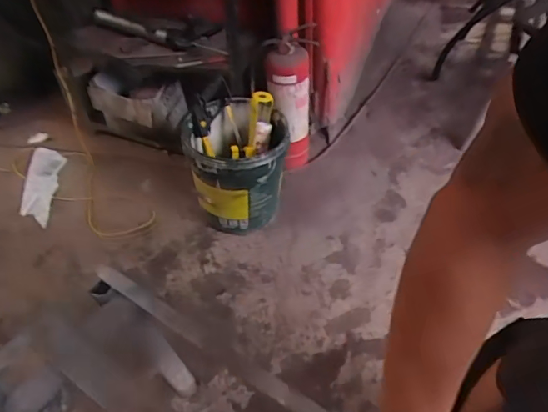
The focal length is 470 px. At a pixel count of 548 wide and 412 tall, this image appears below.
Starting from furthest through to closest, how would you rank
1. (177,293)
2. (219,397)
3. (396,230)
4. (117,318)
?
1. (396,230)
2. (177,293)
3. (219,397)
4. (117,318)

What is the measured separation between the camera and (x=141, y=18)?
161.6 cm

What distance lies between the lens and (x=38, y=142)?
1.761 metres

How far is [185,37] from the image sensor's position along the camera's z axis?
150.1cm

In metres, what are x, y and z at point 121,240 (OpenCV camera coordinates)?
(-0.463, 0.105, 1.425)

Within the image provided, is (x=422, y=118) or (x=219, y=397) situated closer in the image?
(x=219, y=397)

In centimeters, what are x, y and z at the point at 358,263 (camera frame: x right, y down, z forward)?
(24.5, 16.6, 136.5)

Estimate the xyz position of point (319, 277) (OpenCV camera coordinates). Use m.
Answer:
(0.128, 0.201, 1.327)

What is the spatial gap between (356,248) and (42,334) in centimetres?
91.8

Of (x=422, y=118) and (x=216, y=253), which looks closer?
(x=216, y=253)

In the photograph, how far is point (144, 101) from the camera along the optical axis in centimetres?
157.9

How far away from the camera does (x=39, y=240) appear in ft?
4.803

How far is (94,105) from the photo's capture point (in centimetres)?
168.3

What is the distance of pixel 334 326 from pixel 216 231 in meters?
0.463

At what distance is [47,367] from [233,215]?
784 millimetres

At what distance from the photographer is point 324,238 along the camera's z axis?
1.408 metres

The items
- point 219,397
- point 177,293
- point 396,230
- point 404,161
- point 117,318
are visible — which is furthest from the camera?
point 404,161

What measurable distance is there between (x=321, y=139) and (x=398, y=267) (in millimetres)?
551

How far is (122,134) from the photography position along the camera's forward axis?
170.0 centimetres

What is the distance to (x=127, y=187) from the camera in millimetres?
1561

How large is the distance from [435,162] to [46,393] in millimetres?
1351

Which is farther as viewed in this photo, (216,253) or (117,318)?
(216,253)

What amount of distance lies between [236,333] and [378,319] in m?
0.374
